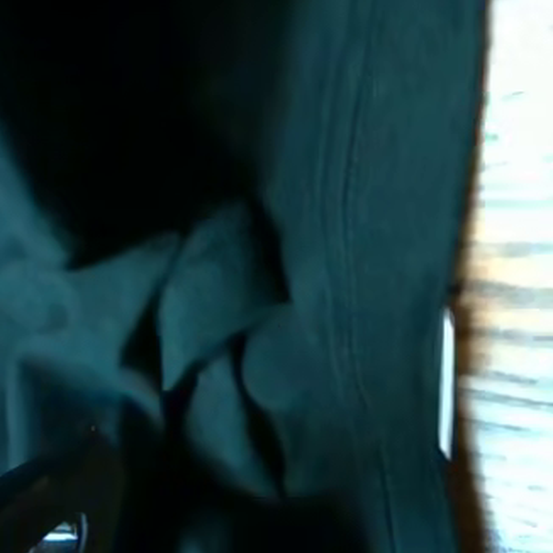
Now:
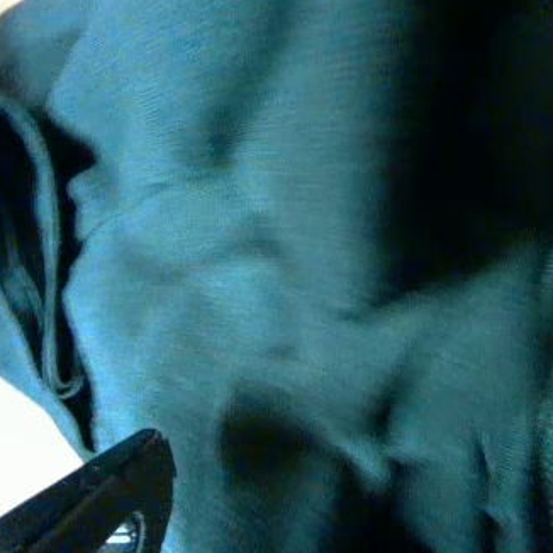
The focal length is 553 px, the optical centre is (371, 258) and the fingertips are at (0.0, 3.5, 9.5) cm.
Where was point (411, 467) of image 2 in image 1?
[181, 391]
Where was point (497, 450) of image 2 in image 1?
[259, 356]
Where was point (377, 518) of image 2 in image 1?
[166, 445]
